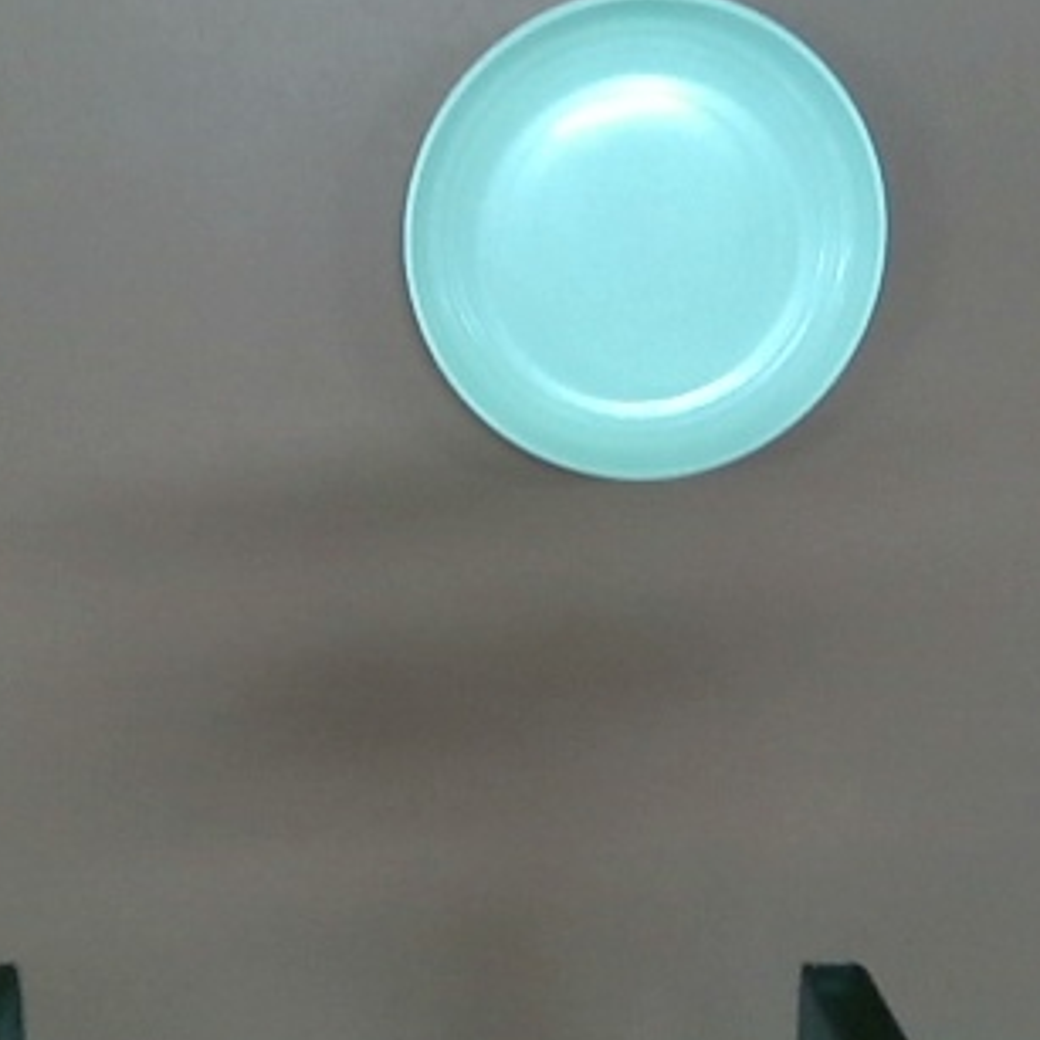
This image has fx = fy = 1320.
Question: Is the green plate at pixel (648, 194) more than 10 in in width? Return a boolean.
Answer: false

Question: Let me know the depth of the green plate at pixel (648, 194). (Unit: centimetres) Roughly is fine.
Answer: 55

